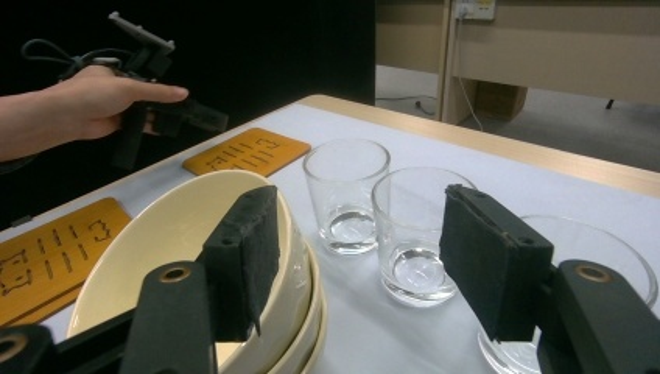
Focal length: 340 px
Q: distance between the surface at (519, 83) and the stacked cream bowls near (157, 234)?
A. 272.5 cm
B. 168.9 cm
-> B
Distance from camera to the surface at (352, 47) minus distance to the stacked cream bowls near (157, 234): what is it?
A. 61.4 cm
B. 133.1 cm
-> B
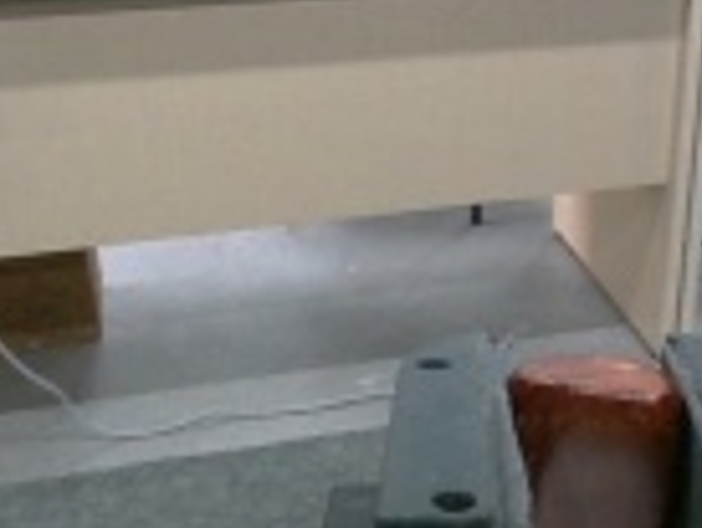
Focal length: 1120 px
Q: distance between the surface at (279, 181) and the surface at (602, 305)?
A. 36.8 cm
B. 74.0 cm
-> B
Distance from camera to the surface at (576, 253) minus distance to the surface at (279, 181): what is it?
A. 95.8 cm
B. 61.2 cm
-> B
